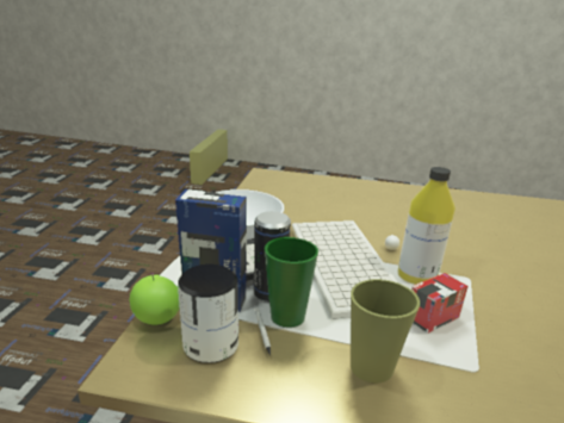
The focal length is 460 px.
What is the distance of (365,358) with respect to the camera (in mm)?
547

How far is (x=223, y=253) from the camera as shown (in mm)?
643

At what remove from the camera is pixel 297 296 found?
62.4cm

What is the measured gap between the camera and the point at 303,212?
1.028 meters

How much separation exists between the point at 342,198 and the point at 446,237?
39.3 cm

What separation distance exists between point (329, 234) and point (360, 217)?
0.491ft

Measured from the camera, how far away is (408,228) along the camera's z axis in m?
0.758

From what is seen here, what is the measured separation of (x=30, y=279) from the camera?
188.4 cm

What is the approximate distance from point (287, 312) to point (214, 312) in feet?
0.422

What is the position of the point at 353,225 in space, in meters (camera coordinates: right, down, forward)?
(0.144, 0.030, 0.932)

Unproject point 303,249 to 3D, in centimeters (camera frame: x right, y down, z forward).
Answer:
(3.1, 5.5, 65.9)

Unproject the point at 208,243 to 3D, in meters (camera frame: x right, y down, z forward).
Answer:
(-0.102, 0.046, 0.642)

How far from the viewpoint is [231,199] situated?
24.85 inches

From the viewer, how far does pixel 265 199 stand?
3.177 feet

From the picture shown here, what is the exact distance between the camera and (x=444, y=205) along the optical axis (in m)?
0.719
